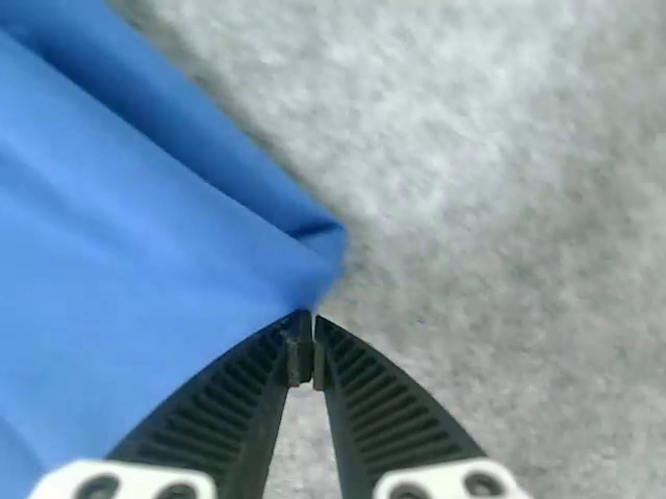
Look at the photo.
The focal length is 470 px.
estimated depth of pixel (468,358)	147 millimeters.
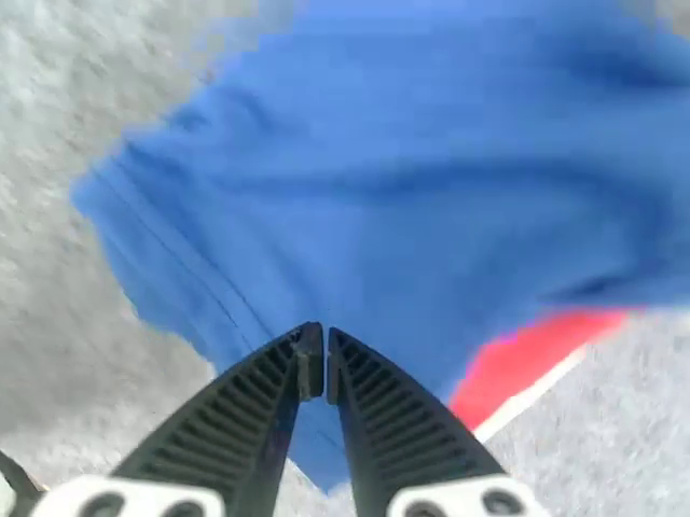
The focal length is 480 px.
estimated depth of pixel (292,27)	188 millimeters.
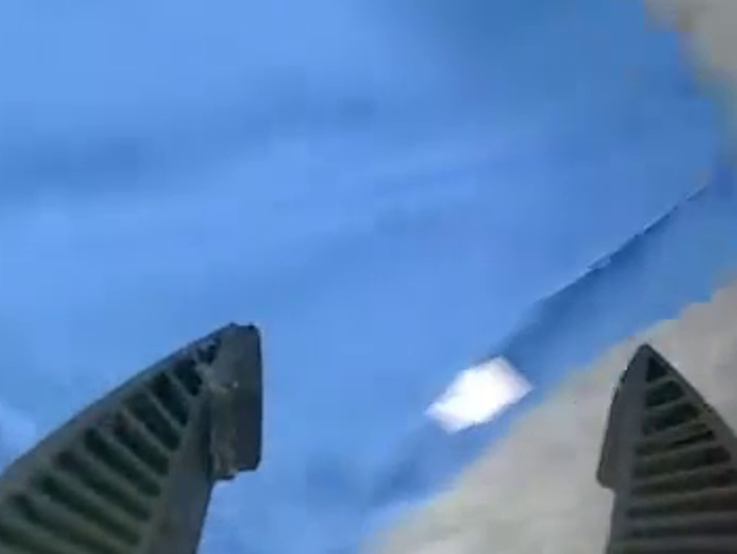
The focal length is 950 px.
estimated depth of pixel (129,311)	218 millimeters.
